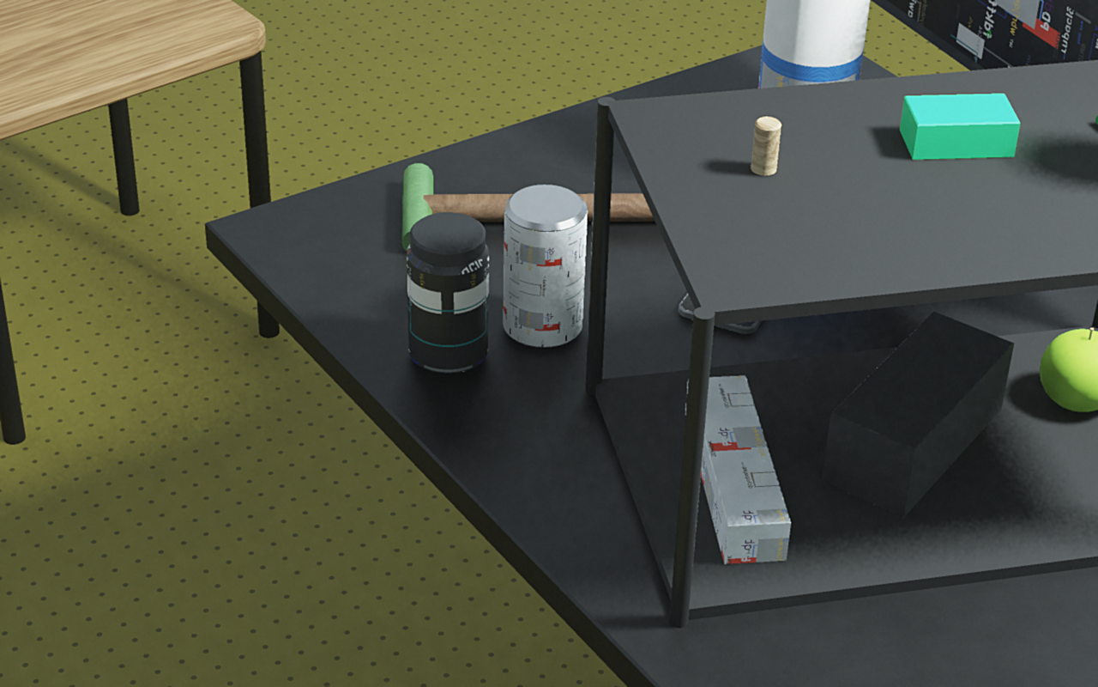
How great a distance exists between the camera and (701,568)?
1477mm

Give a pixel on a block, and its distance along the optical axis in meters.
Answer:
(959, 126), 1.433 meters

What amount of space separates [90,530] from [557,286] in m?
1.033

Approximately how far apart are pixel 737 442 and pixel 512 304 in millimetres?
251

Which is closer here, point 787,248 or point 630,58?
point 787,248

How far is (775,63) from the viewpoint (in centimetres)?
179.8

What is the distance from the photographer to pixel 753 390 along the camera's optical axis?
164.7cm

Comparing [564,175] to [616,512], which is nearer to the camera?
[616,512]

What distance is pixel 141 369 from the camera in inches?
108.17

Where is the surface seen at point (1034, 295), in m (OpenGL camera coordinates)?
(0.417, 0.041, -1.781)

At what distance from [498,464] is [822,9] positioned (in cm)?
48.9

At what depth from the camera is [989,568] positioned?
4.868ft

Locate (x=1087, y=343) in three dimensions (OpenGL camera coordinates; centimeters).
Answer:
(41.7, 0.0, -160.5)

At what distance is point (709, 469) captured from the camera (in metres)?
1.520

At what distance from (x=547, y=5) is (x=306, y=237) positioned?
6.140 ft

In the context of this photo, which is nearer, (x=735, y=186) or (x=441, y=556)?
(x=735, y=186)

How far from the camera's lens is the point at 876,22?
3.597 meters

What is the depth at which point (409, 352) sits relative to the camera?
66.15 inches

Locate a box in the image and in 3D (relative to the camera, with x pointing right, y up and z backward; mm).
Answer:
(741, 477), at (139, -97, -1501)
